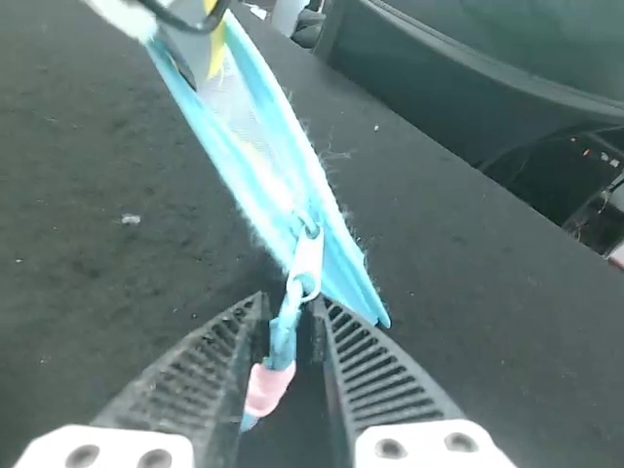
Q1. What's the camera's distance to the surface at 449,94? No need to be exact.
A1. approximately 55 cm

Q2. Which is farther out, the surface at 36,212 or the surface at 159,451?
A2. the surface at 36,212

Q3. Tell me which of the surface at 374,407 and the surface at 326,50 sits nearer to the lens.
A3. the surface at 374,407

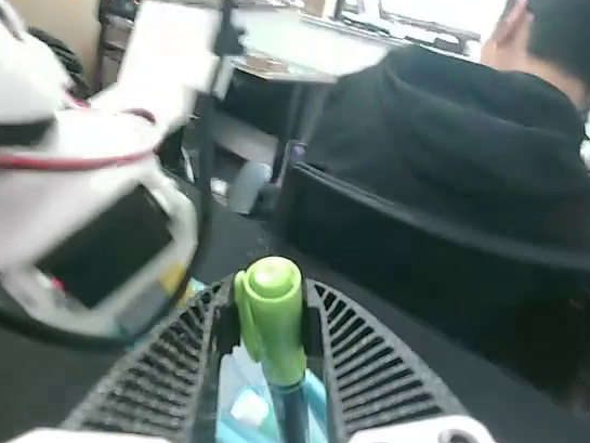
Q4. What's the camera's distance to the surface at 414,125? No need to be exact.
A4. approximately 59 cm

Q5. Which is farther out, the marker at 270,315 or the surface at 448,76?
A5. the surface at 448,76

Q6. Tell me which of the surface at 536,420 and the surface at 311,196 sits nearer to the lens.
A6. the surface at 536,420

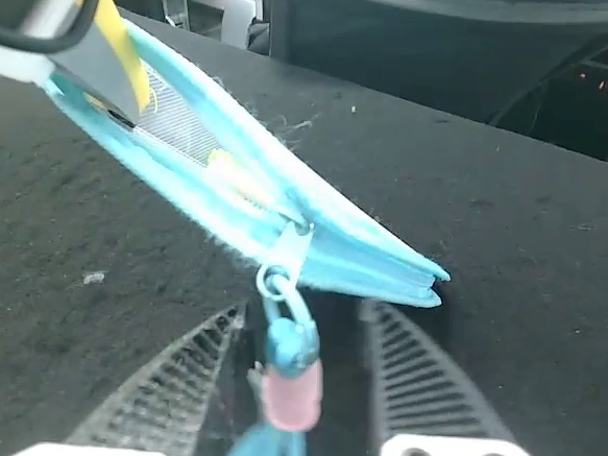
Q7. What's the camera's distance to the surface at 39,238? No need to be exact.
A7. approximately 30 cm

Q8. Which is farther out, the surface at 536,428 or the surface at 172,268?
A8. the surface at 172,268

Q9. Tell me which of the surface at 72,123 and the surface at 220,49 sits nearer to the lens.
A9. the surface at 72,123

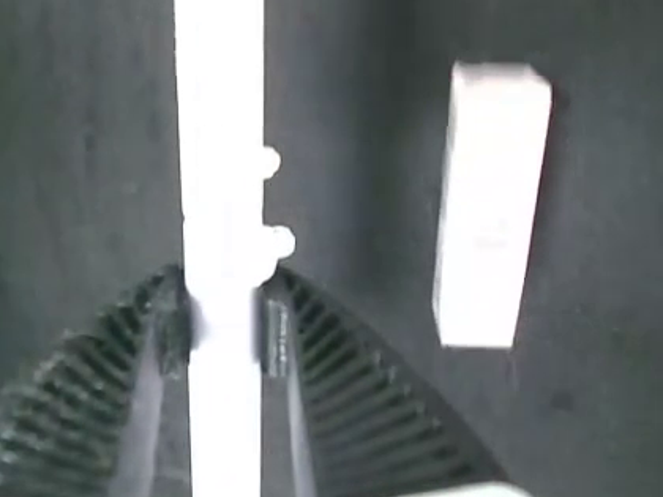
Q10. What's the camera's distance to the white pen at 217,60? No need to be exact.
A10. approximately 11 cm

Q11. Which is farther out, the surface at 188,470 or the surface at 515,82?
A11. the surface at 188,470

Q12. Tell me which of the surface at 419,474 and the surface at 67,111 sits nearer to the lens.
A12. the surface at 419,474

